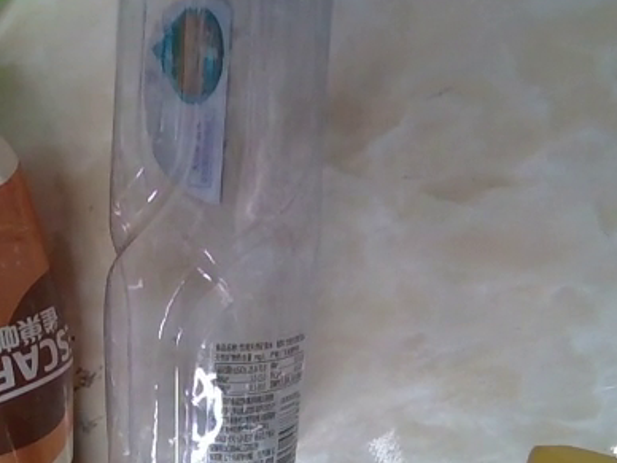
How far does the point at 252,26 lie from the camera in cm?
14.8

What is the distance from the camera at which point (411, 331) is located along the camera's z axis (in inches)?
7.35

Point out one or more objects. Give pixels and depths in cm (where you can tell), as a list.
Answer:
- clear bottle (210,218)
- desk (562,172): 17.6 cm

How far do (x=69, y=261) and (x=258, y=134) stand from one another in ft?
0.32

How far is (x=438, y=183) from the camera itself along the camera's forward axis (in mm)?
183

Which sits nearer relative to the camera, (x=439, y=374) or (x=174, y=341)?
(x=174, y=341)

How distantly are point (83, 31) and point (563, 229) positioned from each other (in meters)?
0.16

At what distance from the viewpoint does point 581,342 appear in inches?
6.99

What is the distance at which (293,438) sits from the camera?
0.527 feet

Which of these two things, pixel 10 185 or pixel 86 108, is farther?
pixel 86 108

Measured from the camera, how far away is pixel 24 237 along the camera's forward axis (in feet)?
0.59

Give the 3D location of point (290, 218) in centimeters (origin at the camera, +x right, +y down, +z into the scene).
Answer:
(-0.5, -0.3, 16.0)

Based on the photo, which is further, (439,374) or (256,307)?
(439,374)

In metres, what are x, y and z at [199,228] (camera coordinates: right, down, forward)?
(-0.027, -0.001, 0.151)

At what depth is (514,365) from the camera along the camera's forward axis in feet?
0.59

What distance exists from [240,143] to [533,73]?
0.08 meters

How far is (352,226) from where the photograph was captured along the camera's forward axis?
0.19 metres

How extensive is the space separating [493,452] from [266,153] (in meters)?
0.11
